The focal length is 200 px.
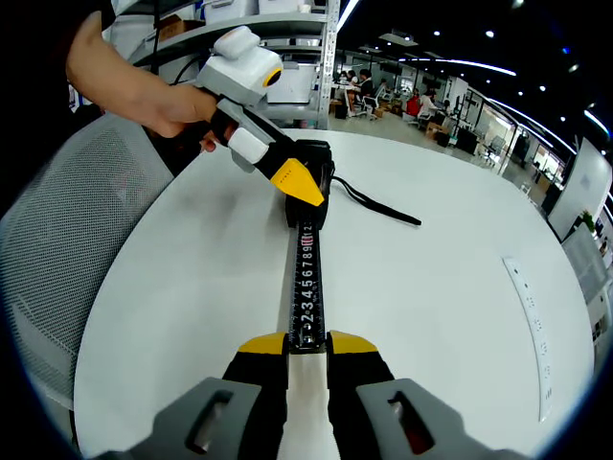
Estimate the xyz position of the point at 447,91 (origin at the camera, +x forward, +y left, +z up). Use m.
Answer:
(3.596, -3.916, 4.145)

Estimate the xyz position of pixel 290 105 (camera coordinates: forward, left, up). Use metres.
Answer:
(0.950, 0.106, 0.729)

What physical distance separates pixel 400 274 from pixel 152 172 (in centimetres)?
41.1

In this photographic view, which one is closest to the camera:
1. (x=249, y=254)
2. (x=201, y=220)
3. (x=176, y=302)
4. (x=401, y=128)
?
(x=176, y=302)

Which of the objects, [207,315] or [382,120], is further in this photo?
[382,120]

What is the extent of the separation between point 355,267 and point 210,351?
6.01 inches

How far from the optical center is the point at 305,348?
0.360 feet

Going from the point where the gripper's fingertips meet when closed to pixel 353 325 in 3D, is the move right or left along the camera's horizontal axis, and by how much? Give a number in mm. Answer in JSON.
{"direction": "right", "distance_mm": 32}

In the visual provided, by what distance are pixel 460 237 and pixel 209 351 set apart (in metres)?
0.33

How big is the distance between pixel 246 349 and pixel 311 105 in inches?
46.57

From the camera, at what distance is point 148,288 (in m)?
0.15

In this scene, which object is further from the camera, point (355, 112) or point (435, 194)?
point (355, 112)

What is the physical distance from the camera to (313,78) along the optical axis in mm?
862

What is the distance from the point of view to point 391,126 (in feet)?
11.93

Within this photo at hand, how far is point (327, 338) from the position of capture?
0.10 metres

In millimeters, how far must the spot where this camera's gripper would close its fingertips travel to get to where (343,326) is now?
37

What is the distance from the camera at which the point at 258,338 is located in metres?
0.09

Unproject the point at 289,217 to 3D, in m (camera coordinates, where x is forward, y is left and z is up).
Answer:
(0.218, 0.022, 0.022)

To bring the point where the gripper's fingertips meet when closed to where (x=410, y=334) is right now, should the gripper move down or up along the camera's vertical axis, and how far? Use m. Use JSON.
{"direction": "down", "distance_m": 0.023}

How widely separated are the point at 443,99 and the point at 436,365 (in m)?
6.53

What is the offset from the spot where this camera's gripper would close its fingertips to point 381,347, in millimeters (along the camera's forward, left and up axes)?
(14, -54, -27)

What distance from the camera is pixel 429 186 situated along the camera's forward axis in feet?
1.09

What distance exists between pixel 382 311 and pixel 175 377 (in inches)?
7.28

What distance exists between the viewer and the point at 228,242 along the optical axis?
207 millimetres

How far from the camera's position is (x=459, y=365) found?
119 mm

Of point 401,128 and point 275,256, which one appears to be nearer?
point 275,256

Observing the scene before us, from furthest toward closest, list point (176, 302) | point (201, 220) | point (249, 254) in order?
point (201, 220) > point (249, 254) > point (176, 302)
